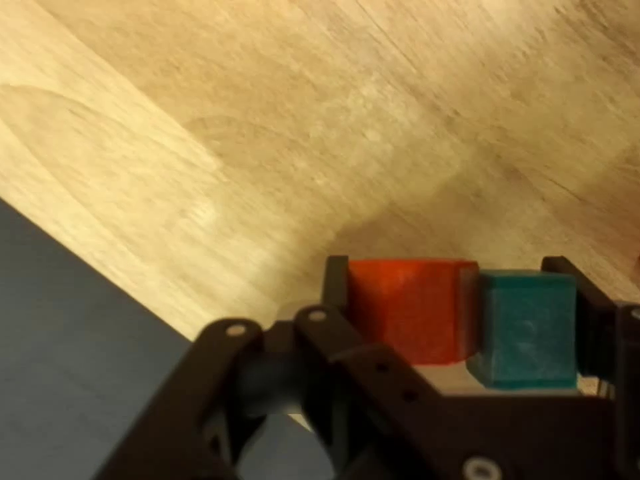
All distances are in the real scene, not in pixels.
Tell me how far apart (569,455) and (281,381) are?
0.063 metres

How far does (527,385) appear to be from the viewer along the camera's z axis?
0.136m

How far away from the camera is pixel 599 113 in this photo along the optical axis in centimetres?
18.7

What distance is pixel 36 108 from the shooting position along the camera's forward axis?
0.667 ft

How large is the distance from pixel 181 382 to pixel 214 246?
11.7 centimetres

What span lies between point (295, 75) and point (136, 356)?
0.145m

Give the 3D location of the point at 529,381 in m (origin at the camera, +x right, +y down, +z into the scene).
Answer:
(0.060, 0.041, 0.136)

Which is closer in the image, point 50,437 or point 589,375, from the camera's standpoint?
point 589,375

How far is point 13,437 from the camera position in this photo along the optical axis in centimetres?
24.7

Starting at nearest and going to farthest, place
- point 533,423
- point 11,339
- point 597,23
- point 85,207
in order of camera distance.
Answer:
point 533,423, point 597,23, point 85,207, point 11,339

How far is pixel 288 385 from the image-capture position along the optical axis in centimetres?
11.7

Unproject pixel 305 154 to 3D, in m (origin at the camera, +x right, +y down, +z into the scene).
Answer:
(-0.006, -0.035, 0.200)

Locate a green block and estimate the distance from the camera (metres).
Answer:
(529, 329), 0.136 metres

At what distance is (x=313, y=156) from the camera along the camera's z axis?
19.9 centimetres

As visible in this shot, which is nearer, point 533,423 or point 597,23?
point 533,423

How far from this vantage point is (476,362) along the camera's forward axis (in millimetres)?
149

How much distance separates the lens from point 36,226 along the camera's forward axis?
220 millimetres

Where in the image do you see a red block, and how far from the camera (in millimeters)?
(408, 305), 144 millimeters

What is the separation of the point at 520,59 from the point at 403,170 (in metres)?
0.063
